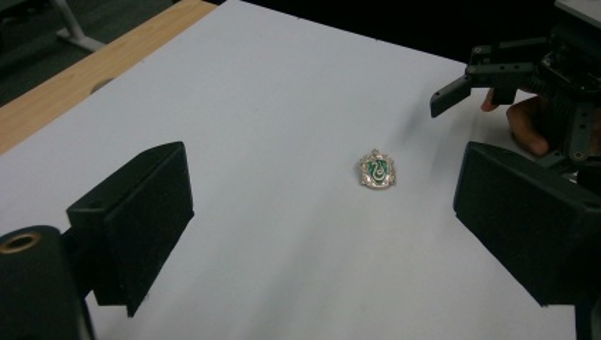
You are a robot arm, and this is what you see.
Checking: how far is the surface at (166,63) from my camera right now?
About 401 millimeters

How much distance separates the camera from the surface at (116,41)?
About 453 millimeters

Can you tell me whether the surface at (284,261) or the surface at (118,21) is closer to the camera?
The surface at (284,261)

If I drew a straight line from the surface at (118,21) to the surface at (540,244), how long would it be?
About 2153 millimeters

